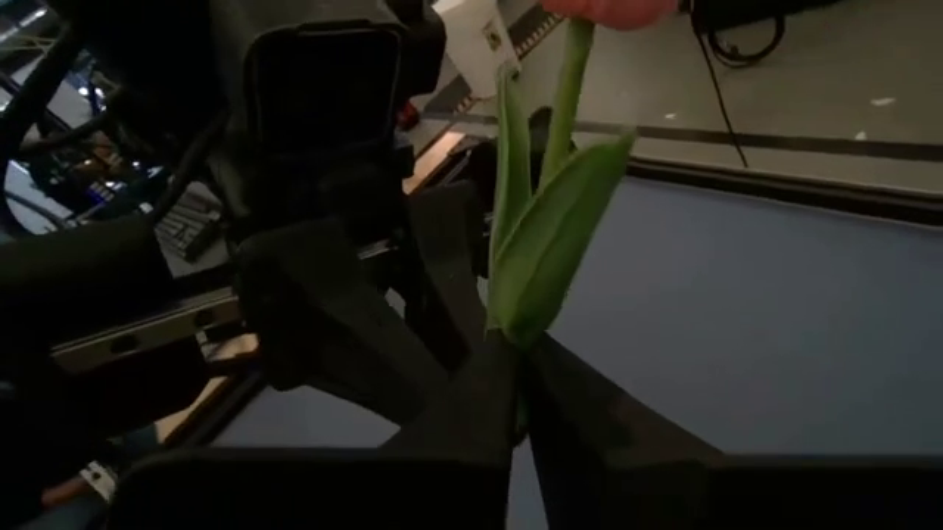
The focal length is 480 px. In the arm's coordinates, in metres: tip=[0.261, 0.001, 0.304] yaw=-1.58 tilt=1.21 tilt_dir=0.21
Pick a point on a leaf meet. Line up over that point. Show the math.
Leaf meet: at (513, 331)
Going straight down, the gripper lands at: (522, 349)
Error right in the picture ≈ 0.003 m
Error up in the picture ≈ -0.004 m
Picture right, in the arm's axes = (cos(yaw), sin(yaw)) = (cos(-1.58), sin(-1.58)) = (-0.009, -1.000)
Picture up, in the arm's axes = (-sin(yaw), cos(yaw)) = (1.000, -0.009)
Move = error right × picture right + error up × picture up = 0.003 × (-0.009, -1.000) + (-0.004) × (1.000, -0.009) = (-0.004, -0.003) m
New position = tip + move = (0.261, 0.001) + (-0.004, -0.003) = (0.257, -0.002) m
Distance to move = √((-0.004)² + (-0.003)²) = 0.005 m
Lined up before the move (within 0.02 m)? 0.005 < 0.02, so yes
